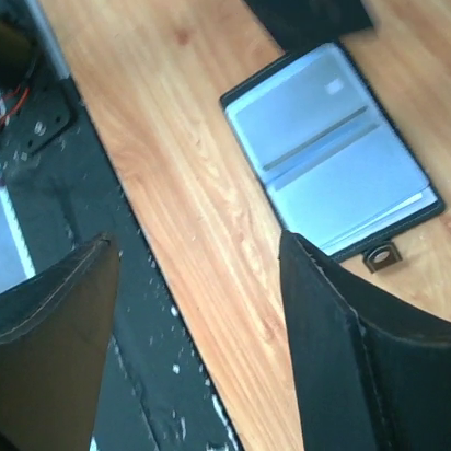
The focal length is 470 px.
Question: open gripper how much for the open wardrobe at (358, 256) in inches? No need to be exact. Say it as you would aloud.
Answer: no open wardrobe in this image

